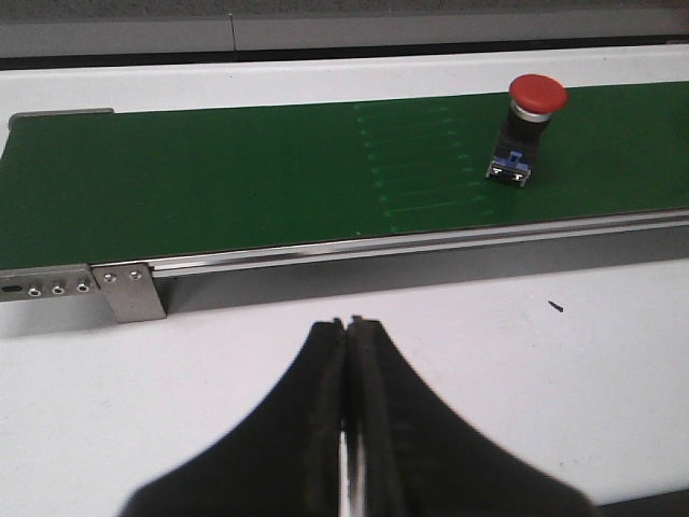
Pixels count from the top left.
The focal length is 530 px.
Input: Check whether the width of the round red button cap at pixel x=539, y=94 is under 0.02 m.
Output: No.
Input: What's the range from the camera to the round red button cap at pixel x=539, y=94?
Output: I'd estimate 36.4 cm.
